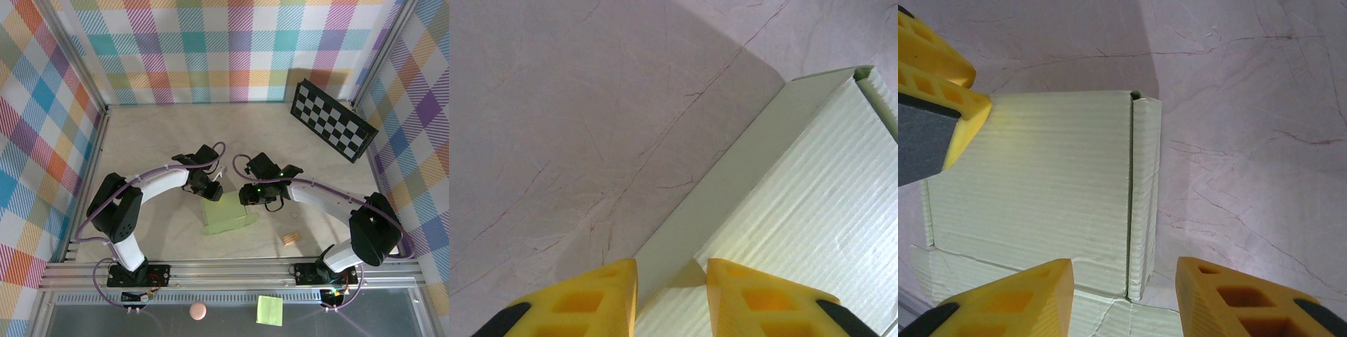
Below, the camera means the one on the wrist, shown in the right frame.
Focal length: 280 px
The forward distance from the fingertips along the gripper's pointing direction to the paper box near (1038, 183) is 6.0 centimetres.
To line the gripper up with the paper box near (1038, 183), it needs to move 4.5 centimetres to the left.
